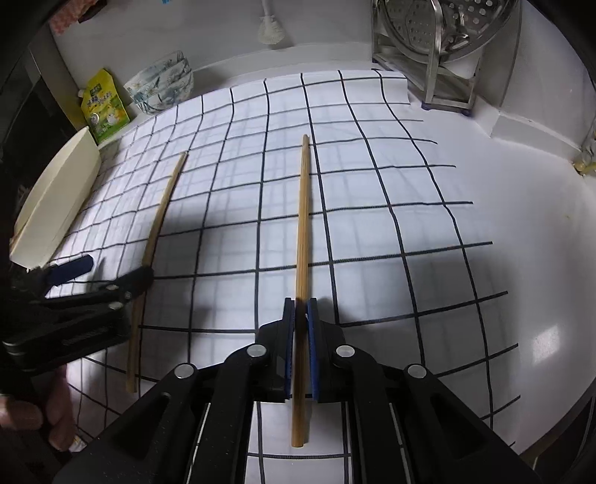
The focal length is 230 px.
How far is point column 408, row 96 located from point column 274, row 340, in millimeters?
about 310 millimeters
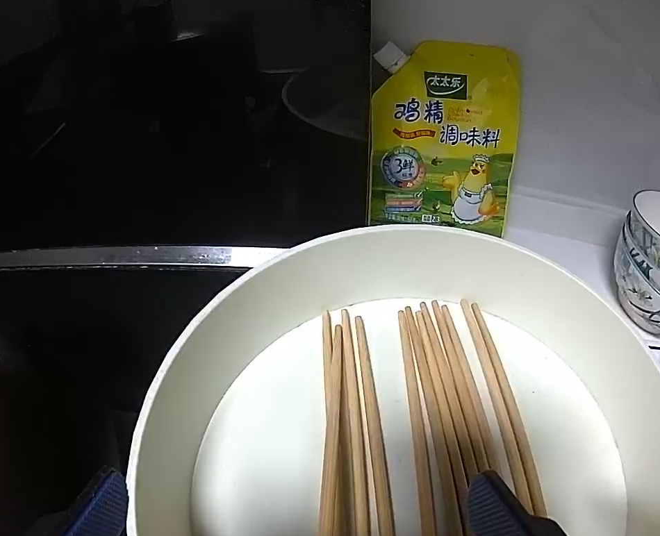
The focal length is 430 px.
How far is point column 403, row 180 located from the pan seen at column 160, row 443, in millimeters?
about 268 millimeters
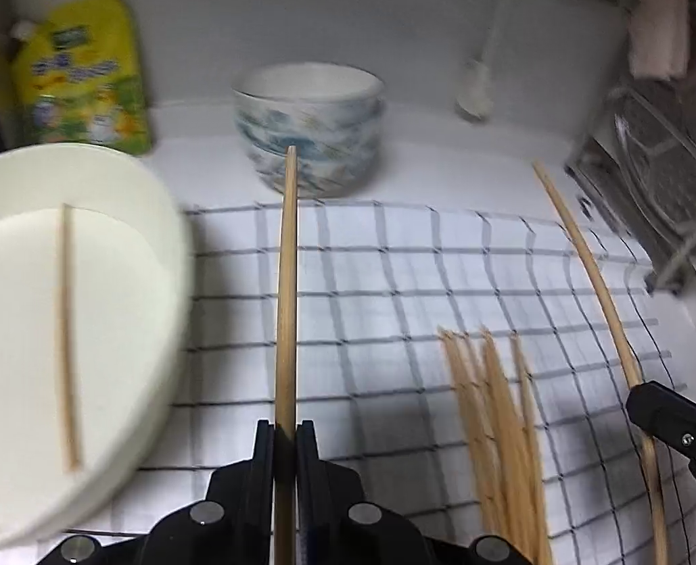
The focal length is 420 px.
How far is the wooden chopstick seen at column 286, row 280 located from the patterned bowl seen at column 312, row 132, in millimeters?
about 173 millimeters
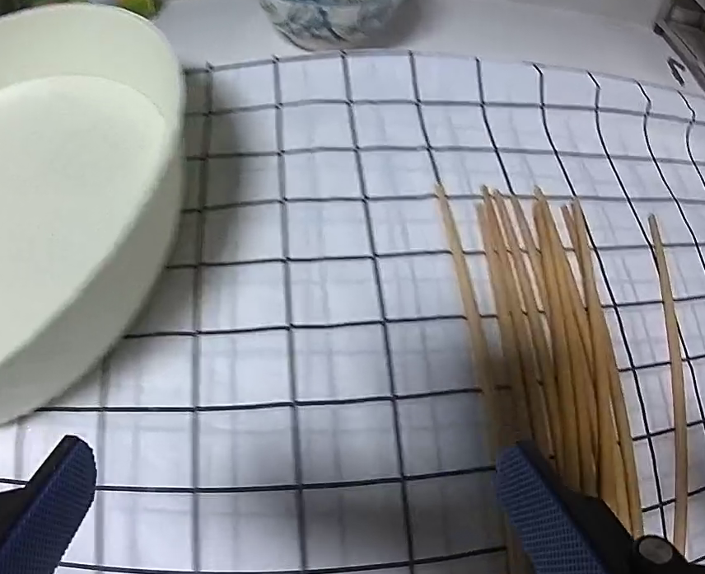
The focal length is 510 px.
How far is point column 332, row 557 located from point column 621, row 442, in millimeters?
about 156 millimeters
